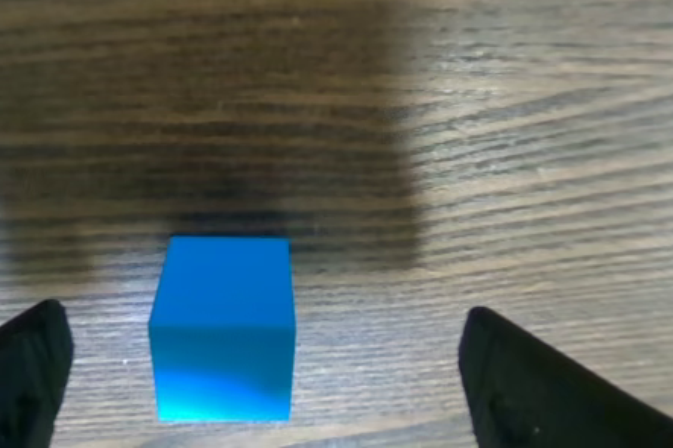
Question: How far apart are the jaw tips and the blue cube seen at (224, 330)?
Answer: It's 1.5 centimetres.

